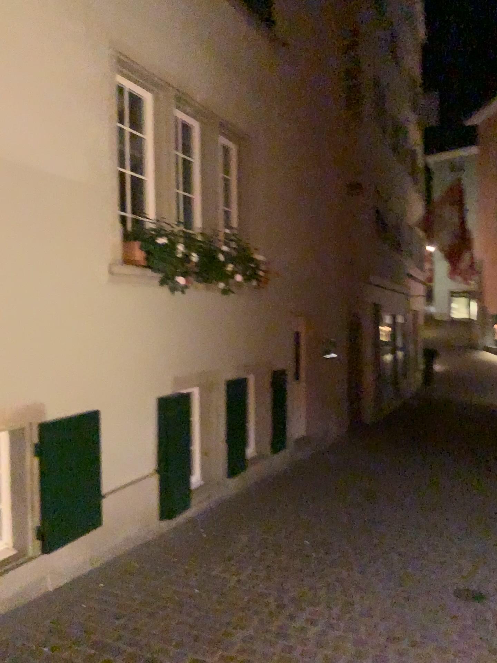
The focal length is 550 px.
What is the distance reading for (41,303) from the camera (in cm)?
348

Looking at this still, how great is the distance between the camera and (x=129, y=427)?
4.27 m

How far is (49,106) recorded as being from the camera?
350 centimetres

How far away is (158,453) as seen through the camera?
4512 millimetres

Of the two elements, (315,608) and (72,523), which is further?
(72,523)

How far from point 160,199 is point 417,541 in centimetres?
359

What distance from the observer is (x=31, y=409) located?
134 inches

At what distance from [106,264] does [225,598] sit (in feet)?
7.85

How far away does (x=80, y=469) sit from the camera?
369cm

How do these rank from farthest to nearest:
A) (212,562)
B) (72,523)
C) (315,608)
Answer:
(212,562)
(72,523)
(315,608)

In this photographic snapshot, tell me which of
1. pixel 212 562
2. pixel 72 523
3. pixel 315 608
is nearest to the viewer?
pixel 315 608

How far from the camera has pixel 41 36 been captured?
3434mm

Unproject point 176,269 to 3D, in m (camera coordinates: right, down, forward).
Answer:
(-0.57, -0.44, 4.44)

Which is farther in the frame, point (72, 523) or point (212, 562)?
point (212, 562)

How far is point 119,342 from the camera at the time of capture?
4.16 meters

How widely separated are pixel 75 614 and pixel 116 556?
0.82 metres

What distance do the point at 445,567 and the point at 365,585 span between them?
0.72m

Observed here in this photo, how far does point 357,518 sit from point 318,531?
1.59 ft

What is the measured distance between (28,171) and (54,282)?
2.29ft

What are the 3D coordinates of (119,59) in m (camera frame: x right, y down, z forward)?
(-0.96, -1.99, 4.14)

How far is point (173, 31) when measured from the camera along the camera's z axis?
497 centimetres

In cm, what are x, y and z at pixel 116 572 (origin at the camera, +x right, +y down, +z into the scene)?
(-90, 171, 380)
